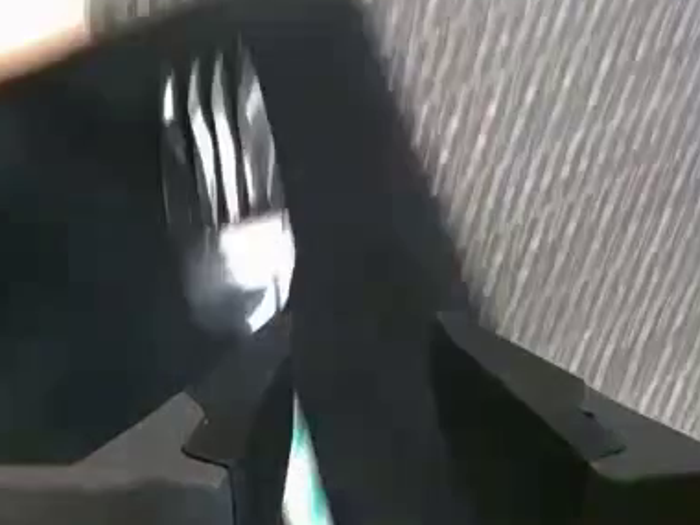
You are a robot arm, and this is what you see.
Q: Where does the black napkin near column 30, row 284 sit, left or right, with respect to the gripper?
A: Left.
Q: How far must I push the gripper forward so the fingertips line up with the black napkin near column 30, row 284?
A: 0.020m.
